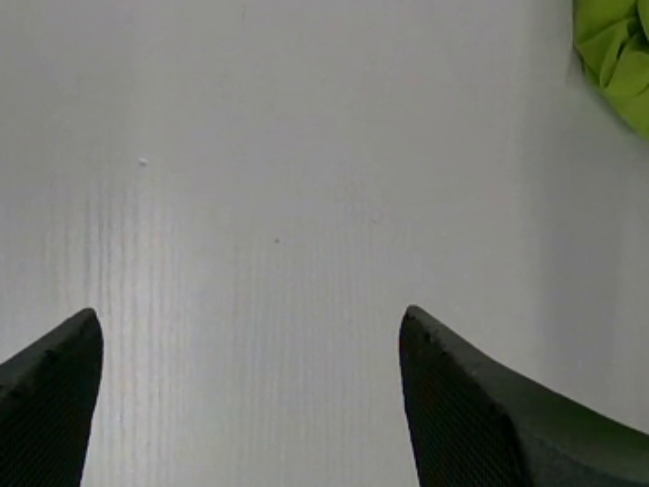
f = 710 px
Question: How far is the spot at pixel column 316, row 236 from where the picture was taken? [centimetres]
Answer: approx. 30.7 cm

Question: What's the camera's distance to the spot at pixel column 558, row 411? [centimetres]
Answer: approx. 9.4 cm

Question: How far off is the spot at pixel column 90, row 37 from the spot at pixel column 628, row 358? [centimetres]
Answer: approx. 37.8 cm

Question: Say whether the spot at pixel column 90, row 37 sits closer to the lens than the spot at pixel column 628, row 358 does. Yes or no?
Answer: yes

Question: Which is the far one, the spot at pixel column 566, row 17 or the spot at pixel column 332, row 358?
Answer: the spot at pixel column 566, row 17

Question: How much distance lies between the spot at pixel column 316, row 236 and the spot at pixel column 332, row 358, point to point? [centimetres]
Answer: approx. 5.6 cm

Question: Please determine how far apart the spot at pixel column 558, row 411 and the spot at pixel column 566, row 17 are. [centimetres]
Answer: approx. 34.8 cm

